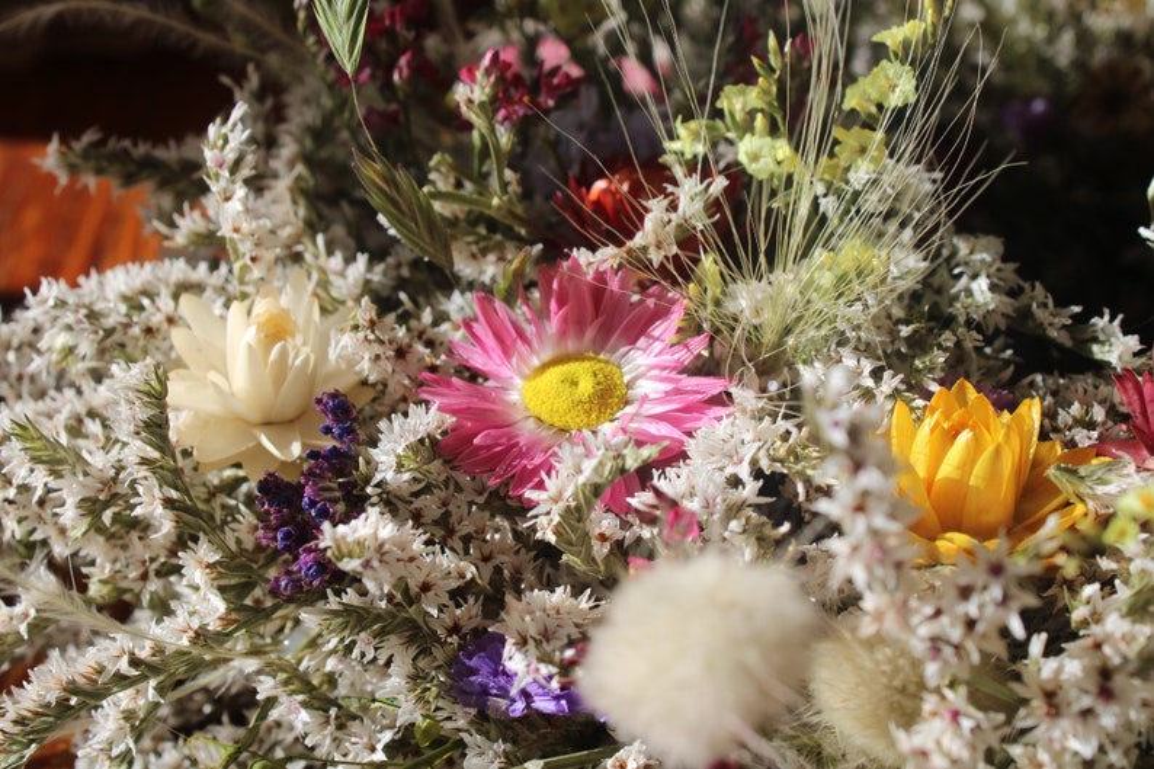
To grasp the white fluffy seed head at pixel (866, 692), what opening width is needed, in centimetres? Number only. 2.0
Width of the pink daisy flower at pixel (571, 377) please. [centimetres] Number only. 4.5
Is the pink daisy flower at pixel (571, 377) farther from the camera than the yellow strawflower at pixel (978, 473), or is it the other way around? pink daisy flower
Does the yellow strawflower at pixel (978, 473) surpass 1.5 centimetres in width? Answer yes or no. Yes.
